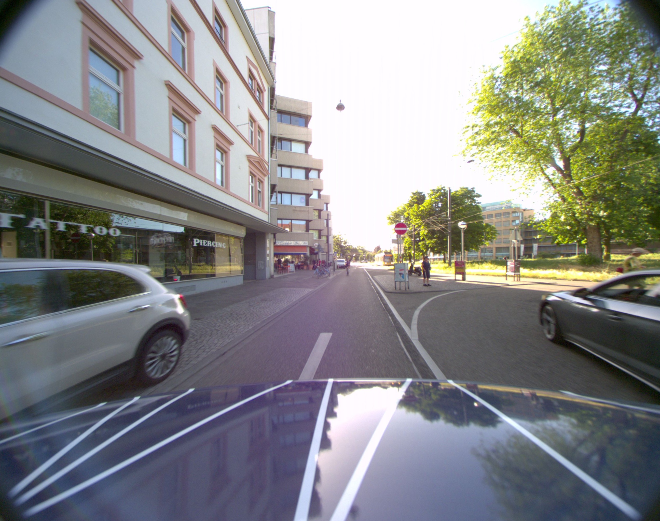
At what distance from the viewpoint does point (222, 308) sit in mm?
8045

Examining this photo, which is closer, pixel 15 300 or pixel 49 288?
pixel 15 300

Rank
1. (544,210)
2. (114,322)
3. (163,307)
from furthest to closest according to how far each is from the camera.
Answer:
(544,210) → (163,307) → (114,322)

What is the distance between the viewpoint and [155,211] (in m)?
7.76

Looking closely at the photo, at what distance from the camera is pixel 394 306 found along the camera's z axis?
8.00 metres

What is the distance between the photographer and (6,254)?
10460 mm

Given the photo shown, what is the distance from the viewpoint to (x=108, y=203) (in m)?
6.28

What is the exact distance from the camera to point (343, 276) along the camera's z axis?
24035mm

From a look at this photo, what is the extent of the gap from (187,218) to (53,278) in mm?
7717

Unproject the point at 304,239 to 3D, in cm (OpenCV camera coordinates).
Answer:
(-402, -347, 3424)

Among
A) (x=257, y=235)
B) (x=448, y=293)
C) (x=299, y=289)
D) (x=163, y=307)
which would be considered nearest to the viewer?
(x=163, y=307)

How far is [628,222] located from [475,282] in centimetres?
1715

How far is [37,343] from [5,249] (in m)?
15.1

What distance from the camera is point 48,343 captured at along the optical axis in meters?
1.94

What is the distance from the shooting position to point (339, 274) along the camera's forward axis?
26409 millimetres

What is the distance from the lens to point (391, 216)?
5630cm

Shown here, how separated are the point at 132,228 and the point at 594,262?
33981mm

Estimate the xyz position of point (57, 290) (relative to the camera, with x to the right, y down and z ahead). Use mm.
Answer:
(-2570, 259, 2174)

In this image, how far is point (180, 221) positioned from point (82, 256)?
5.31m

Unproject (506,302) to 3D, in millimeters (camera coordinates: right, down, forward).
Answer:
(6125, 1378, 8110)

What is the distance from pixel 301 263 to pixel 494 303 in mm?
27466

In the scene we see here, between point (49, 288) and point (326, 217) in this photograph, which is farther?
point (326, 217)

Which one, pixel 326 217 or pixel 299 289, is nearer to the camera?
pixel 299 289
